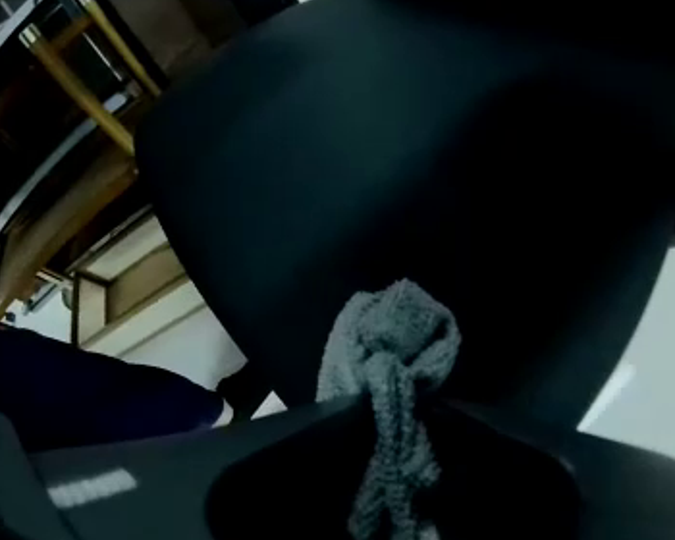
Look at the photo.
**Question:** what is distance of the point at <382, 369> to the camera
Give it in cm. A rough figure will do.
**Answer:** The camera is 10 cm from the point at <382, 369>.

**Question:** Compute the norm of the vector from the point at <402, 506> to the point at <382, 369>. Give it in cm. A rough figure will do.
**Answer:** That's roughly 5 cm.

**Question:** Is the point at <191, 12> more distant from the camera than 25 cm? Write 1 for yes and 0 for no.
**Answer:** 1

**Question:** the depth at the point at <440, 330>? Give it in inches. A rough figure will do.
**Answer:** Somewhere near 4 in.

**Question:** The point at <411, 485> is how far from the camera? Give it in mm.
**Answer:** Somewhere near 84 mm.

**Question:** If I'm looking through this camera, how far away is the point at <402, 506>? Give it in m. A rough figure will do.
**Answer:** I'd say 0.08 m.

